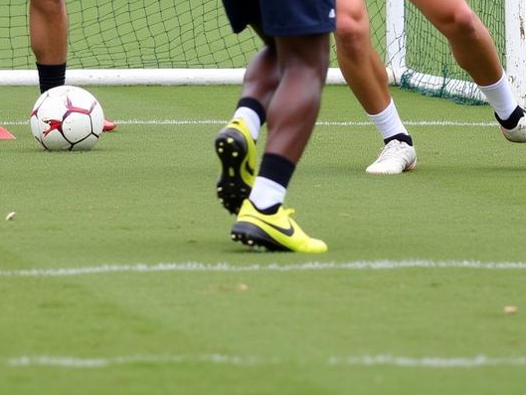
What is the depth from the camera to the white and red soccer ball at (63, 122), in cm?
1601.6
